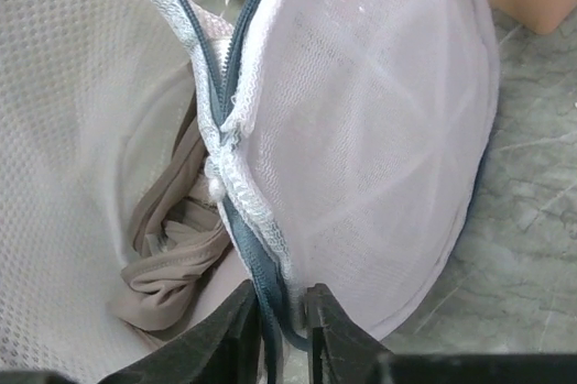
### Would the beige-brown cloth seen at <169, 258> be on the right or left hand side of a person facing the camera head-on?
[1] right [2] left
1

### Which vertical edge of the frame is not the closest one to the beige-brown cloth seen at <169, 258>, left or right?
[1] left [2] right
2

